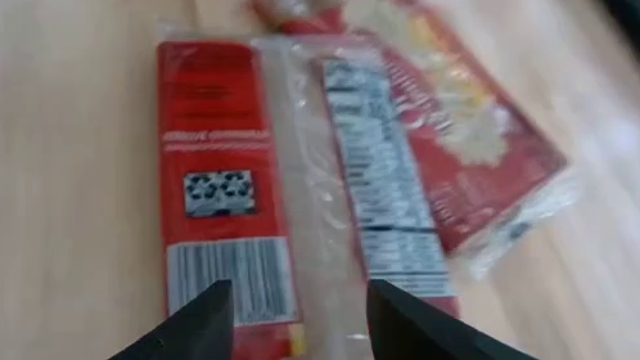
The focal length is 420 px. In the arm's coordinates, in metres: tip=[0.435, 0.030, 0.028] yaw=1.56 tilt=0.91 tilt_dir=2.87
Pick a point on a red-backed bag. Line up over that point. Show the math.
Red-backed bag: at (201, 104)
Going straight down, the gripper lands at: (255, 334)
Error right in the image ≈ -0.031 m
Error up in the image ≈ 0.072 m
Image right, in the arm's axes = (cos(yaw), sin(yaw)) = (cos(1.56), sin(1.56)) = (0.011, 1.000)
Image up, in the arm's axes = (-sin(yaw), cos(yaw)) = (-1.000, 0.011)
Move = error right × image right + error up × image up = -0.031 × (0.011, 1.000) + 0.072 × (-1.000, 0.011) = (-0.072, -0.030) m
Goal = tip + move = (0.435, 0.030) + (-0.072, -0.030) = (0.363, 0.000) m
Distance to move = √((-0.072)² + (-0.030)²) = 0.078 m
Already lined up (within 0.02 m)? 0.078 ≥ 0.02, so no
